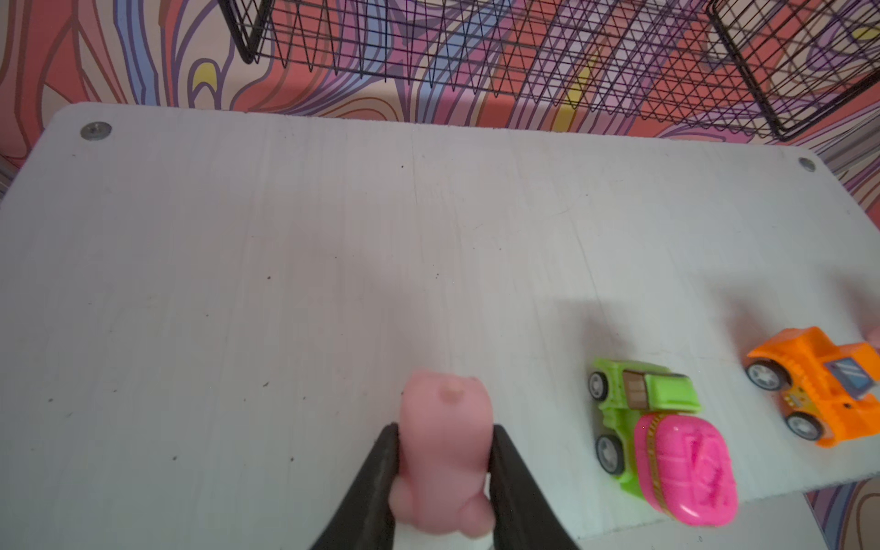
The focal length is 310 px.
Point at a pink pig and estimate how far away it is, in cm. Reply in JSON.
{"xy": [438, 499], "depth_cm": 7.9}
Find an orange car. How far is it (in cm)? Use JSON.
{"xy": [805, 373], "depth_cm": 13.5}
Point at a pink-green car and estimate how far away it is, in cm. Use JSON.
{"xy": [664, 455], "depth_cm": 9.8}
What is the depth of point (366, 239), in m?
0.15
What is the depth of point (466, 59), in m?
0.35
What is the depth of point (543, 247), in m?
0.16
